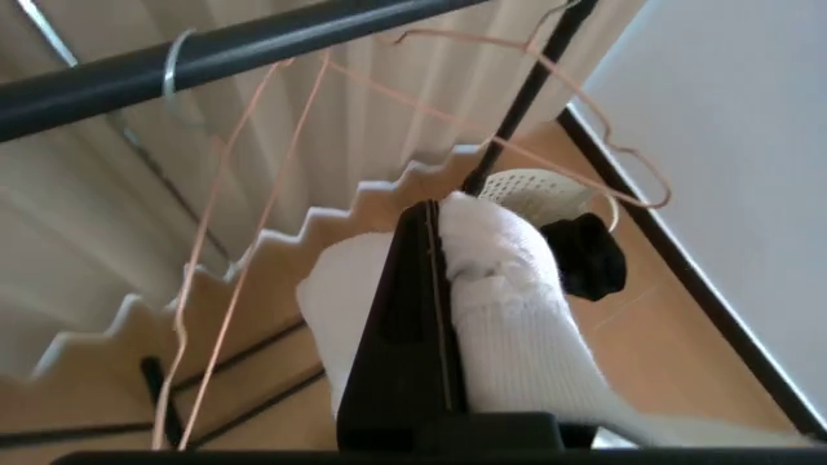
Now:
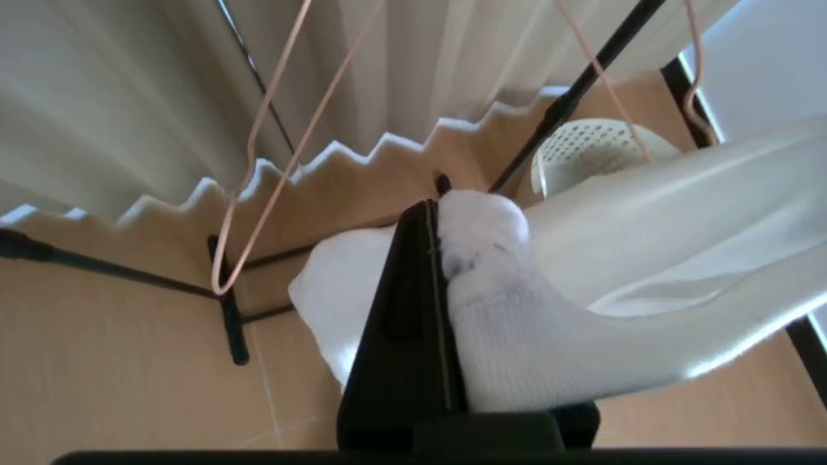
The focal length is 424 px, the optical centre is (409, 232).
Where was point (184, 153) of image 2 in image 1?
[100, 275]
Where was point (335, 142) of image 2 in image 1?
[263, 231]
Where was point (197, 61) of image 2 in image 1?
[104, 185]
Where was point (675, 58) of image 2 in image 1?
[565, 109]
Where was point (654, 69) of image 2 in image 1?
[549, 119]
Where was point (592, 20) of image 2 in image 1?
[485, 86]
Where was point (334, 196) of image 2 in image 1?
[271, 287]
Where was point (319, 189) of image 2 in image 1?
[255, 282]
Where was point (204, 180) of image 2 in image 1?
[128, 297]
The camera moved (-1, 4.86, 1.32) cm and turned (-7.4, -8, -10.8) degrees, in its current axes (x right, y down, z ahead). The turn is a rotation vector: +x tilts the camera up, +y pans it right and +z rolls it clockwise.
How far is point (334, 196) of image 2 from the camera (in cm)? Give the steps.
Match in image 1: (271, 287)
Lens distortion: small
With the camera's turn undone = (271, 287) rotated by (7.4, 8, 10.8) degrees = (332, 211)
Shift in y = 211 − 196 = 15 px
Pixels from centre = 211 − 232 = -21 px
Depth = (focal length × move down − pixels from centre × move ahead) ÷ shift = (424 × 4.86 − (-21) × 1.32) ÷ 15 = (2060.64 − (-27.72)) ÷ 15 = 2088.36 ÷ 15 = 139.2 cm
